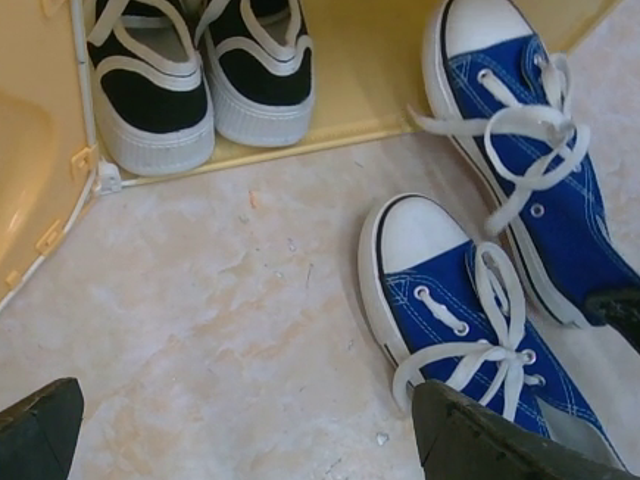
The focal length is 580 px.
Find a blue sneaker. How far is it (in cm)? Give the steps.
Position in the image: (445, 298)
Endpoints: (395, 397), (528, 323)
Apparent size = √((528 − 395)² + (397 − 323)²) = 152 px
True size ≈ 9.5 cm
Depth = focal length × true size / apparent size = 580 × 9.5 / 152 = 36.2 cm
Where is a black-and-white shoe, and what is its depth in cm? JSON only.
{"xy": [252, 33], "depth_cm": 36.2}
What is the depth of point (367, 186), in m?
0.43
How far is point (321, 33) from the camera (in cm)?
46.7
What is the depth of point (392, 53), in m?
0.47
